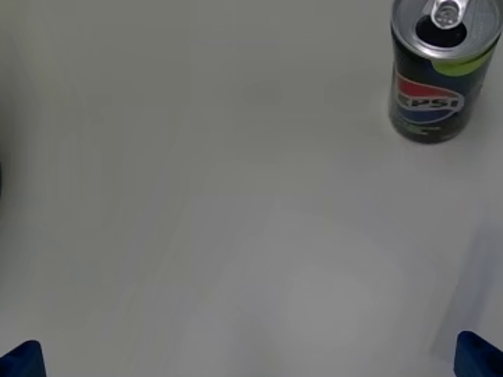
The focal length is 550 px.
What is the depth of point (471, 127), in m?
0.34
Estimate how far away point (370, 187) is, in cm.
34.4
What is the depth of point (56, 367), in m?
0.35
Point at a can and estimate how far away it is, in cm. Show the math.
Pixel: (445, 56)
Opposite edges: (393, 44), (488, 65)
Span in the image = √((488 − 393)² + (65 − 44)²) = 97 px
Physical span ≈ 4.7 cm
Distance from the camera = focal length × physical span / span in the image = 550 × 4.7 / 97 = 26.6 cm
